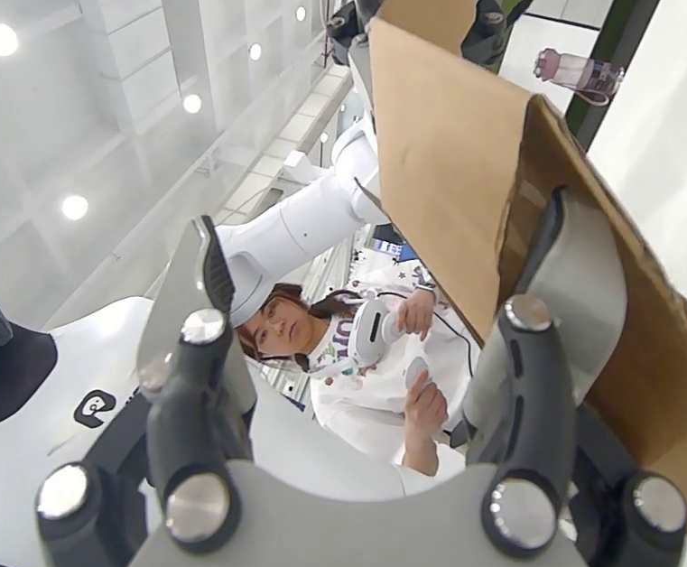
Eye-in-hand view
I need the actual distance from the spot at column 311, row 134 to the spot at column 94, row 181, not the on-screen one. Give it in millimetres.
Estimated: 2958 millimetres.
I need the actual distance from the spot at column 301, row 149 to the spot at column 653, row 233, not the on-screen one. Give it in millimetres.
Estimated: 6234 millimetres.
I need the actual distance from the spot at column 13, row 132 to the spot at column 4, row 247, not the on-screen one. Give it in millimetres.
Estimated: 1081 millimetres.
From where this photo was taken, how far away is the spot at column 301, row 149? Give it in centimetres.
About 622.3 centimetres from the camera.
